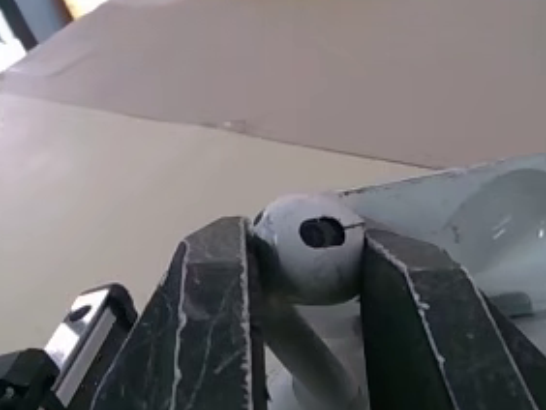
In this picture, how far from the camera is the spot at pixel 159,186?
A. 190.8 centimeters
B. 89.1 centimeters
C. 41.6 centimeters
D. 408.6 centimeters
C. 41.6 centimeters
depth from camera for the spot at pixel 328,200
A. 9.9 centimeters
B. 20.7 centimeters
A. 9.9 centimeters
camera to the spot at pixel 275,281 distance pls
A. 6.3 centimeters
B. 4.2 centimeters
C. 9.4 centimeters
C. 9.4 centimeters
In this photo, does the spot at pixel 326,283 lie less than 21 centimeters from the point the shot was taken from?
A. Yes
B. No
A. Yes
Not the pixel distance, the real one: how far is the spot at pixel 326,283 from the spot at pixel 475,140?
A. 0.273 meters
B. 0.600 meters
A. 0.273 meters
